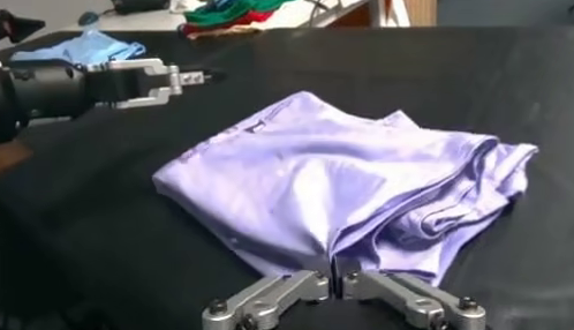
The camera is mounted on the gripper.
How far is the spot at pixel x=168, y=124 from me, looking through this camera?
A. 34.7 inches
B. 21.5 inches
B
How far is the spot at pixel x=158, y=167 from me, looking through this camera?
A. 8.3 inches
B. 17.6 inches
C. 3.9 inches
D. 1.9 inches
B
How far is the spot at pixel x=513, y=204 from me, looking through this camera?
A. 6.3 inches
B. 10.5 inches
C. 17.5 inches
B
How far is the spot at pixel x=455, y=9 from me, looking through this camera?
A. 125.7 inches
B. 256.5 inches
A
